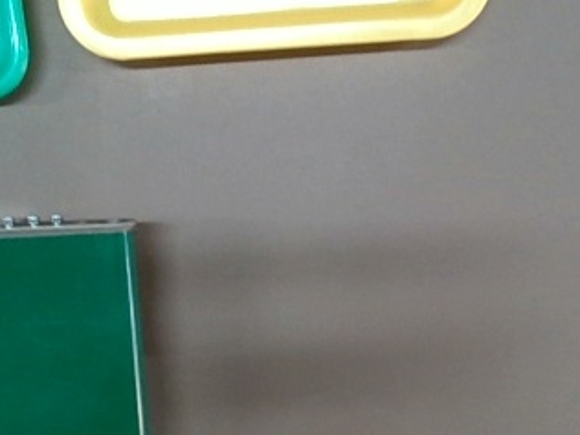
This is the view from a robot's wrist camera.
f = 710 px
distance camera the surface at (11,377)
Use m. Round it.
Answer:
I'd say 0.43m.
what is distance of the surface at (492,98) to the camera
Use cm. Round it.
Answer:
Its depth is about 48cm.
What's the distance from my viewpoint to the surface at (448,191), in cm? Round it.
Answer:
Maybe 49cm.
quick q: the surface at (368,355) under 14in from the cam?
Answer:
no
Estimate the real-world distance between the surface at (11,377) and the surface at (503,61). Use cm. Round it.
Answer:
roughly 37cm
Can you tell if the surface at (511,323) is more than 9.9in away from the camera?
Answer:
yes
